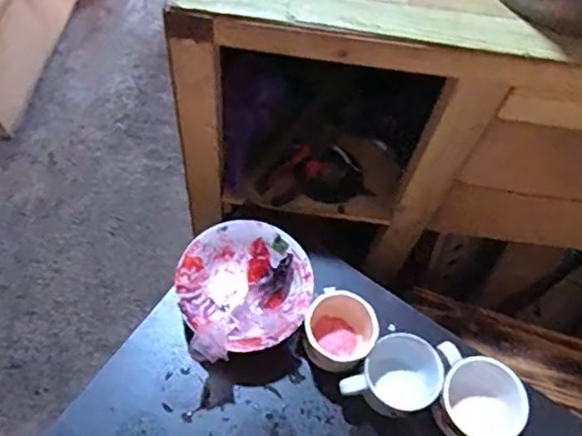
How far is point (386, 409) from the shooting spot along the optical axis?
0.624m

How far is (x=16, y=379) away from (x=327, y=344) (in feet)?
3.227

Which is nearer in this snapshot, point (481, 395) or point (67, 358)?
point (481, 395)

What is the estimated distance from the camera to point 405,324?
70.5 centimetres

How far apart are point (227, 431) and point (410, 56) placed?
1.437 feet

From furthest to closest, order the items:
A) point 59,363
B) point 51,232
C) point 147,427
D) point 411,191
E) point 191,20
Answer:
point 51,232, point 59,363, point 411,191, point 147,427, point 191,20

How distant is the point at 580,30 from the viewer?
1.801 feet

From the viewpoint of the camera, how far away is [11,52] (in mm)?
1599

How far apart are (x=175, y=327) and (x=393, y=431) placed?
0.273 m

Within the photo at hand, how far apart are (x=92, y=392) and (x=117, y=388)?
28mm

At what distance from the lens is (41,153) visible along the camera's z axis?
5.174 ft

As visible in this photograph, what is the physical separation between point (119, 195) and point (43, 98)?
0.409 meters

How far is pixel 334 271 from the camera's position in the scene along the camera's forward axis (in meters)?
0.719

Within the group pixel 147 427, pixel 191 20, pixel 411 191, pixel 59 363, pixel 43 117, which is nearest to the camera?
pixel 191 20

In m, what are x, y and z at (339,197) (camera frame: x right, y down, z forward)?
(0.067, -0.028, 0.806)

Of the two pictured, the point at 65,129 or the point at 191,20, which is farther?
the point at 65,129

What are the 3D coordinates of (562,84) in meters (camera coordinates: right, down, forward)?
(0.265, -0.131, 0.577)

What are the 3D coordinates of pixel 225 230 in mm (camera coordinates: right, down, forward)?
(-79, 14, 690)

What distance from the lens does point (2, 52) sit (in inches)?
61.49

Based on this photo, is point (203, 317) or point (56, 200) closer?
point (203, 317)

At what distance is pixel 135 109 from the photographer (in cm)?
169.6

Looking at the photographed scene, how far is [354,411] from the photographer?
2.158ft

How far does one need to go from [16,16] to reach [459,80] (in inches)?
58.43
